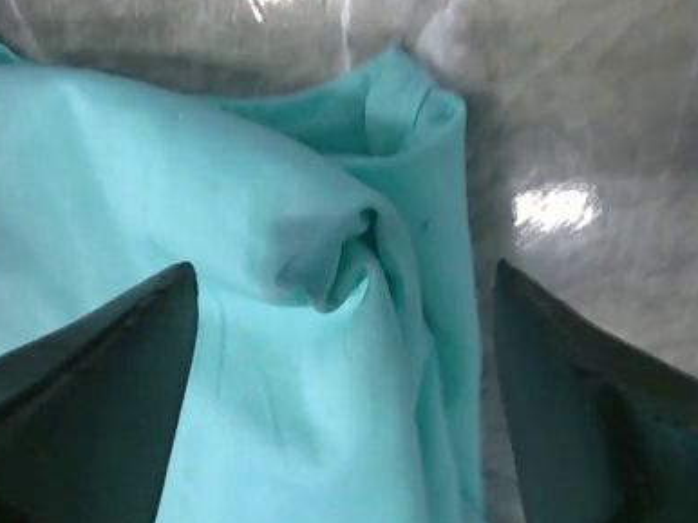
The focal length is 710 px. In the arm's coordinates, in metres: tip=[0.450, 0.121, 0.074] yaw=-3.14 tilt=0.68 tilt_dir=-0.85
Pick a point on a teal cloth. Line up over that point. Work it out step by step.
Teal cloth: at (20, 189)
Where the gripper would land: (394, 238)
Offset right in the image ≈ -0.136 m
Offset up in the image ≈ -0.013 m (measured parallel to the ground, though from here the point appears above the landing spot)
Image right, in the arm's axes = (cos(yaw), sin(yaw)) = (cos(-3.14), sin(-3.14)) = (-1.000, -0.002)
Image up, in the arm's axes = (-sin(yaw), cos(yaw)) = (0.002, -1.000)
Move = offset right * image right + offset up * image up = -0.136 * (-1.000, -0.002) + (-0.013) * (0.002, -1.000) = (0.136, 0.013) m
Goal = tip + move = (0.450, 0.121) + (0.136, 0.013) = (0.586, 0.134) m
Length of the move = sqrt(0.136^2 + 0.013^2) = 0.137 m
Lined up already (within 0.02 m)? 0.137 >= 0.02, so no
